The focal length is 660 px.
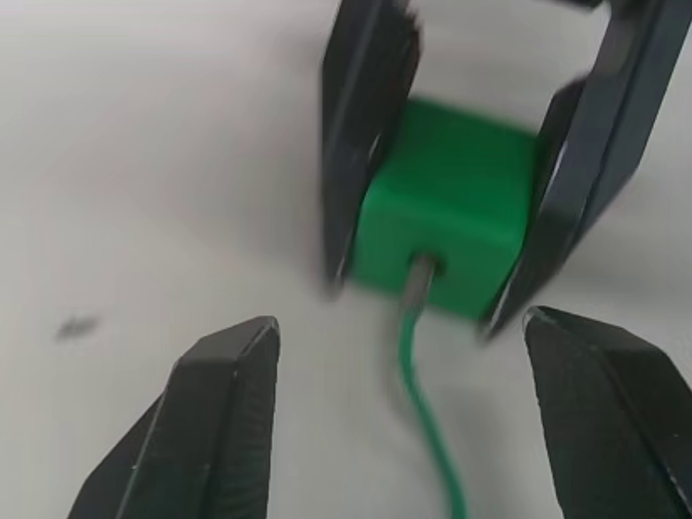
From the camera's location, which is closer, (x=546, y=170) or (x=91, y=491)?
(x=91, y=491)

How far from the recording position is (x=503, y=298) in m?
0.124

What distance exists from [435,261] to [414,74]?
0.039m

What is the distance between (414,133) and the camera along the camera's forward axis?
12.6 centimetres

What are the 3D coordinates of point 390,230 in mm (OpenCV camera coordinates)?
(8, -5, 123)

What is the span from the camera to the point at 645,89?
113 millimetres

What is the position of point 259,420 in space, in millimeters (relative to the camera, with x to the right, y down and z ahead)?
(-10, 19, 78)

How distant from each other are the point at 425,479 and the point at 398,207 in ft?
0.157

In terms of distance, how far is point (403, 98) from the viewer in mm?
129

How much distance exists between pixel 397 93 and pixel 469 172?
0.020m

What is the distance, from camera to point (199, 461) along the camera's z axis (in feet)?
0.203

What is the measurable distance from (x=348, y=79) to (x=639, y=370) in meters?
0.072

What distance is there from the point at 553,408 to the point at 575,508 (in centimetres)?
1.4

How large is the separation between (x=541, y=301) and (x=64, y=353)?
0.098m

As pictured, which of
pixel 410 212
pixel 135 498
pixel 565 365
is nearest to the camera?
pixel 135 498

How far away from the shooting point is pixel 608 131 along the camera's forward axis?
11.4 centimetres

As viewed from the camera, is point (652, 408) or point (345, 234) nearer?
point (652, 408)

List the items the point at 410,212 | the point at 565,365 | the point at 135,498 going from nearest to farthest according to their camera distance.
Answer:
the point at 135,498, the point at 565,365, the point at 410,212

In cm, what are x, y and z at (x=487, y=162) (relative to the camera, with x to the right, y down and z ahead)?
(2.6, -1.8, 12.3)

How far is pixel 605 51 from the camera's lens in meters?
0.120

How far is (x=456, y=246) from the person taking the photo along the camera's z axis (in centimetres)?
12.0

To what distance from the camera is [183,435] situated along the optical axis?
0.212 feet
